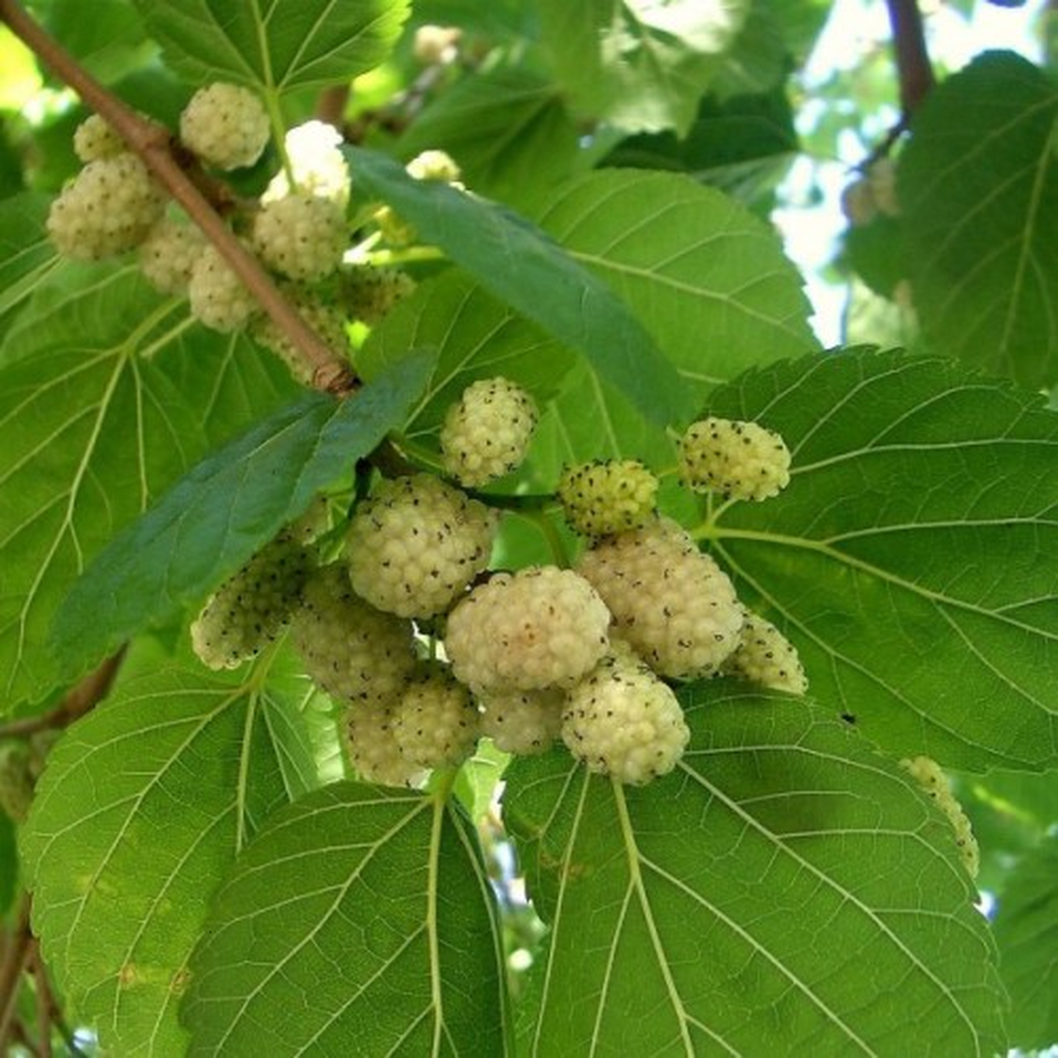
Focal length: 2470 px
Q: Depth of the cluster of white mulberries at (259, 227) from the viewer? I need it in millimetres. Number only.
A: 366
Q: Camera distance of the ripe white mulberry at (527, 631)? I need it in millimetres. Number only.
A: 286
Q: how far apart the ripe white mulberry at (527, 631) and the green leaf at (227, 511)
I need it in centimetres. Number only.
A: 3.8
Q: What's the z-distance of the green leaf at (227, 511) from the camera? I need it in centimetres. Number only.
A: 28.7
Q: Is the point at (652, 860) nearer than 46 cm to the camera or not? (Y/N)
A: Y
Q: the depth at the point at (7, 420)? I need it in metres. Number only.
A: 0.393
